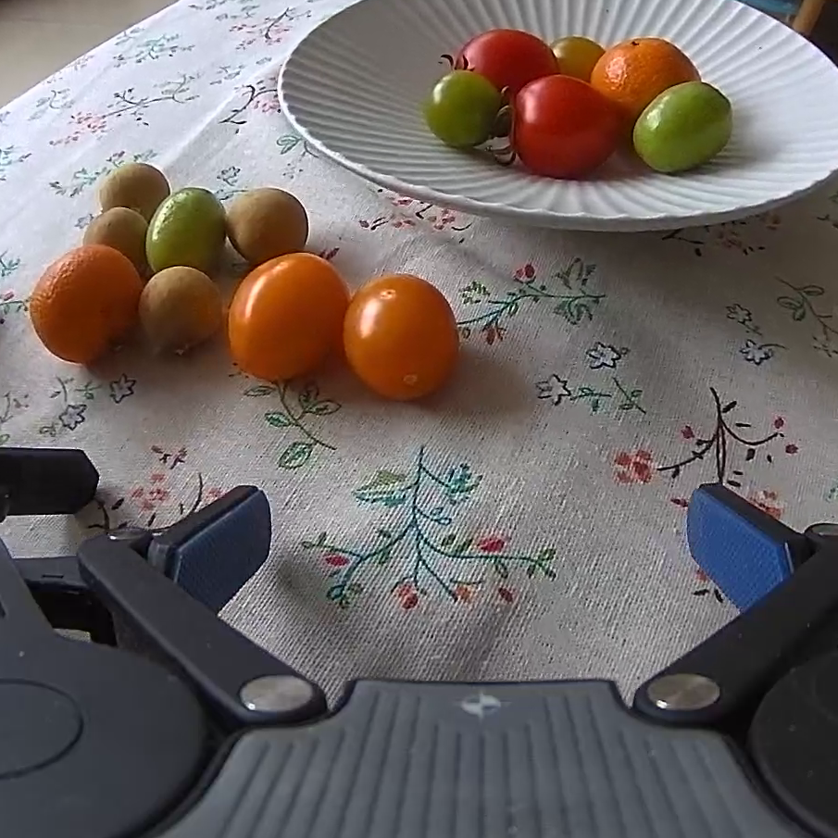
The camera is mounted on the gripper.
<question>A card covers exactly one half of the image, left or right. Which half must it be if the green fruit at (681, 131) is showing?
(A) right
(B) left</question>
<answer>B</answer>
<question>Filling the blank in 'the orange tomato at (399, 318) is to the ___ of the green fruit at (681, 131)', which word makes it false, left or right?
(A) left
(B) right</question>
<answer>B</answer>
